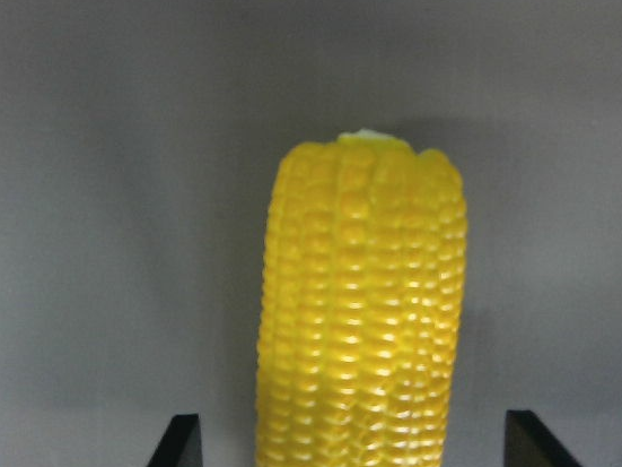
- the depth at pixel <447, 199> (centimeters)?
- 12.1 cm
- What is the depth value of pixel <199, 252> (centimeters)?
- 16.2 cm
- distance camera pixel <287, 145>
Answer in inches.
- 6.3 in
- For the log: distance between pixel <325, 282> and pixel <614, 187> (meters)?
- 0.103 m
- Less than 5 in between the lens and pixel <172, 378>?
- no
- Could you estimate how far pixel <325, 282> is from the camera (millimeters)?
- 119 mm
